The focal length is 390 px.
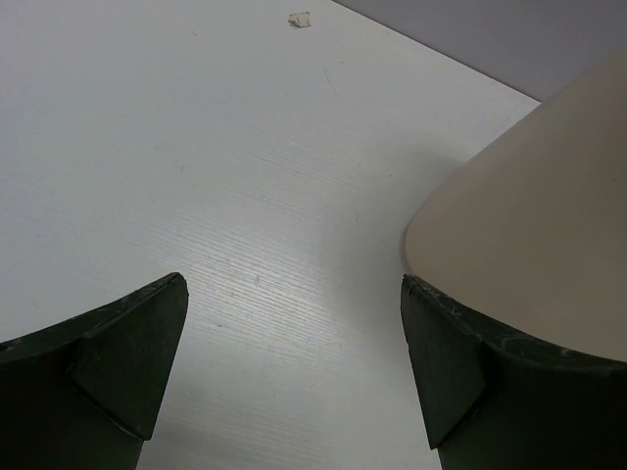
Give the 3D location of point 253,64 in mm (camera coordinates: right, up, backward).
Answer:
(-57, 187, -410)

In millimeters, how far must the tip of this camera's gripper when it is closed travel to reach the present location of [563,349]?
92

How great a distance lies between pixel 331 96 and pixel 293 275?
206 mm

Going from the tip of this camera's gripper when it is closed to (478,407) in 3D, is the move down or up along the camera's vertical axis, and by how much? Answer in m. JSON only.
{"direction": "down", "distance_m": 0.020}

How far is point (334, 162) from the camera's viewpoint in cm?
40.2

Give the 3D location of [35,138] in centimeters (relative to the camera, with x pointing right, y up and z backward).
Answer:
(-23.8, 8.8, -33.5)

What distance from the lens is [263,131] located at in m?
0.391

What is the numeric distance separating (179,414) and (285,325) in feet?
0.365

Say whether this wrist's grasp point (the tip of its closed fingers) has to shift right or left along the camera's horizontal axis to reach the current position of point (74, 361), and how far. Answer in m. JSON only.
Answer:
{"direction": "left", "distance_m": 0.042}

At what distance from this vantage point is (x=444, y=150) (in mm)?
442

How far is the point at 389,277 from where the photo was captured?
383 millimetres

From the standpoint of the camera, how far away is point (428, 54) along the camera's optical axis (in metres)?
0.475

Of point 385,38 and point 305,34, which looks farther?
point 385,38

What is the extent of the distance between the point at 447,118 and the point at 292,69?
192 millimetres

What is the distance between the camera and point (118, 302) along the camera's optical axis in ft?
0.361

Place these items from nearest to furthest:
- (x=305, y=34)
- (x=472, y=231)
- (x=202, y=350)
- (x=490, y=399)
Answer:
(x=490, y=399)
(x=472, y=231)
(x=202, y=350)
(x=305, y=34)

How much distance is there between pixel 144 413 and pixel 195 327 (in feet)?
0.724

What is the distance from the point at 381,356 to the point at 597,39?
41.3cm

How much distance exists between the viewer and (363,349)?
1.173ft

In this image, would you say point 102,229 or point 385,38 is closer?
point 102,229

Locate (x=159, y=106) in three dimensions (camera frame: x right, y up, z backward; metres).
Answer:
(-0.143, 0.129, -0.371)

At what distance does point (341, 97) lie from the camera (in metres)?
0.426

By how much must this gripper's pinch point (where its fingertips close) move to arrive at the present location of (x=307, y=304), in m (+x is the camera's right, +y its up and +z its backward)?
(0.006, -0.043, -0.206)

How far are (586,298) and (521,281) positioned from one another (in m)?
0.042

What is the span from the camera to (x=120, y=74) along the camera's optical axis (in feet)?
1.212

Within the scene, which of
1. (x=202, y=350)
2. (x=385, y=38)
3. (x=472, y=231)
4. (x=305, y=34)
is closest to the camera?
(x=472, y=231)

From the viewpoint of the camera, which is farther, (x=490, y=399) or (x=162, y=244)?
(x=162, y=244)
